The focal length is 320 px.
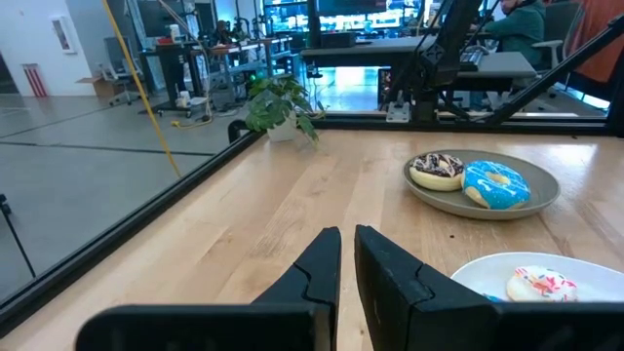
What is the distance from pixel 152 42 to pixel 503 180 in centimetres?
409.3

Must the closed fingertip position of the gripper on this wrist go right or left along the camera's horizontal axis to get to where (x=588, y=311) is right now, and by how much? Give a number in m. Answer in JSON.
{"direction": "right", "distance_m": 0.020}

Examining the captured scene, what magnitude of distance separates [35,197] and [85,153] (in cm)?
79.9

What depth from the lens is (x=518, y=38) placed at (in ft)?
8.925

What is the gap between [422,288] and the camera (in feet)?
0.207

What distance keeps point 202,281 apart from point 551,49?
341.1 centimetres

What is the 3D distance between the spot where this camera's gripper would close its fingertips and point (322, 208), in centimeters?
31.2

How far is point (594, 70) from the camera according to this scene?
3156mm

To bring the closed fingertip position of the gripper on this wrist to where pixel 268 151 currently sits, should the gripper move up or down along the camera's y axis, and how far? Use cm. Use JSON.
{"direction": "up", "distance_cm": 7.1}

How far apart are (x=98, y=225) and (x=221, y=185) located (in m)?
1.649

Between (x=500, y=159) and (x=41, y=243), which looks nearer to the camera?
(x=500, y=159)

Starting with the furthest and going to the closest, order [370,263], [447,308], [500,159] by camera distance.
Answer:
[500,159] → [370,263] → [447,308]

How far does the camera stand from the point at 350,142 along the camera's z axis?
25.23 inches

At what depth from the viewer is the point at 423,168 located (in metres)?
0.442

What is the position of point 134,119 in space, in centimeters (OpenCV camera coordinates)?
(-216.2, -70.3, 375.2)

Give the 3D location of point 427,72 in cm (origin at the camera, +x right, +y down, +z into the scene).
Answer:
(22.7, -21.2, 63.3)

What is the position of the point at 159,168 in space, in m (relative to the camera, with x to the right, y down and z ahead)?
(-1.189, -0.076, 2.406)

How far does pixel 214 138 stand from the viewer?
2888 mm

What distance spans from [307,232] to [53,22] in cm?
531.2

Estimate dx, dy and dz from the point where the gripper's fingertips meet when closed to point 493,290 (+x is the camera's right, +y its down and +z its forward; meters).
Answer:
(0.144, 0.077, 0.159)

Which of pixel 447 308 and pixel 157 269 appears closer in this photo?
pixel 447 308

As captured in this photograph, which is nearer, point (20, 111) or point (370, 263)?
point (370, 263)

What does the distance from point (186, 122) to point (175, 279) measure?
339.7 centimetres

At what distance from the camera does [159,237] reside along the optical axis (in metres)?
0.383

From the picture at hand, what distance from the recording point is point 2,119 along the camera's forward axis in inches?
158.91

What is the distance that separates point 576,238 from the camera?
1.105 feet

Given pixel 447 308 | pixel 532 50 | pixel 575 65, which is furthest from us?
pixel 532 50
